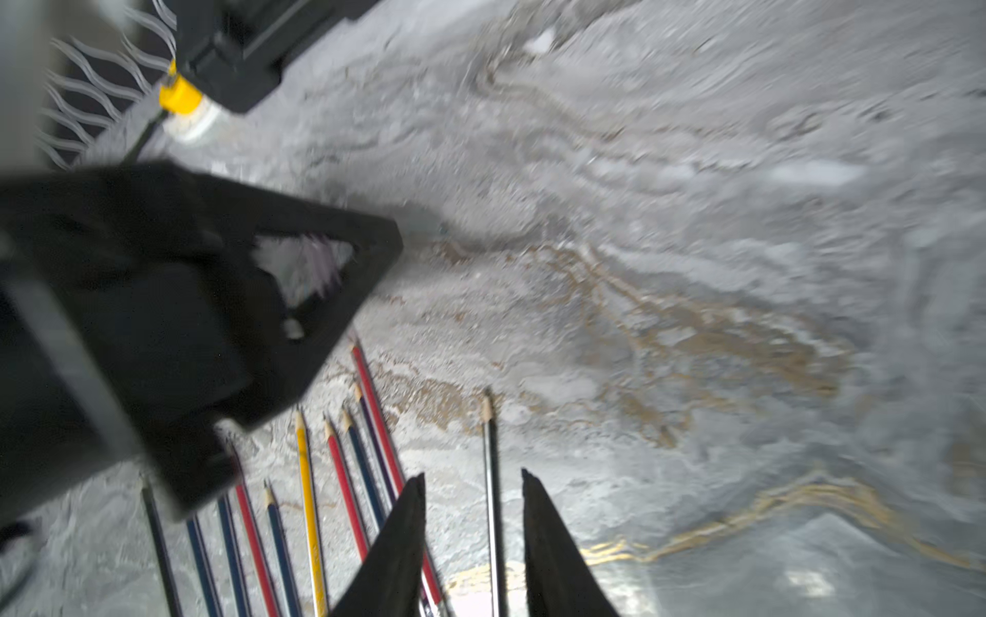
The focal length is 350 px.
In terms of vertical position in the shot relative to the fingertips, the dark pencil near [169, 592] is further down.
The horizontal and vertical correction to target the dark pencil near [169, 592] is 9.8 inches to the left and 9.1 inches down.
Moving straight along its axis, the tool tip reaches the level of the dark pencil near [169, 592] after 3.4 inches.
